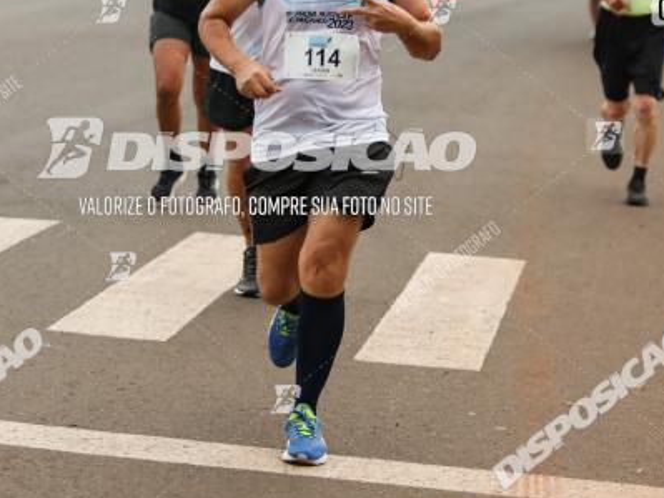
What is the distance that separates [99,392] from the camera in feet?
23.0

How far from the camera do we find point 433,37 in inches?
250

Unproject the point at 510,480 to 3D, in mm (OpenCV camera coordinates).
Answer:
(577, 750, 6207)

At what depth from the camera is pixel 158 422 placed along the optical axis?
262 inches

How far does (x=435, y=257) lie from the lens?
391 inches

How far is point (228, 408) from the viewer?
690cm

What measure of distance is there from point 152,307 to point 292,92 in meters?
2.32

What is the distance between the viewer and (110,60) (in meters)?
18.0

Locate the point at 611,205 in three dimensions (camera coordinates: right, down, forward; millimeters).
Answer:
(1735, -270, 11835)

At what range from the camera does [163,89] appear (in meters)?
10.4

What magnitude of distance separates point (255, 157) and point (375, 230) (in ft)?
13.5

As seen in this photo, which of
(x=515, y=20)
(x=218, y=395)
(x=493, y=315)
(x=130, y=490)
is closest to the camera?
(x=130, y=490)

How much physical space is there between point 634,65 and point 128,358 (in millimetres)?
5347

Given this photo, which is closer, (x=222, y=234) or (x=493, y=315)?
(x=493, y=315)

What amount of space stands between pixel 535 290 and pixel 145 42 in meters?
11.1

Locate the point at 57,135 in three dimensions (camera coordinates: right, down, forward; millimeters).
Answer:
(-1961, -807, 13483)

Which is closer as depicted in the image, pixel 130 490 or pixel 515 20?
pixel 130 490

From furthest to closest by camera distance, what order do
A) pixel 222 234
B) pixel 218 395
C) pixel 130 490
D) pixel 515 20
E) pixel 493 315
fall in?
pixel 515 20 → pixel 222 234 → pixel 493 315 → pixel 218 395 → pixel 130 490

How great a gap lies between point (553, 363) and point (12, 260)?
9.65ft

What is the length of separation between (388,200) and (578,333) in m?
3.39

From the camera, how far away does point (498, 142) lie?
14203 millimetres

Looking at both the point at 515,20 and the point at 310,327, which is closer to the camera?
the point at 310,327

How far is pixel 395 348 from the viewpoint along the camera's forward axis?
26.0ft
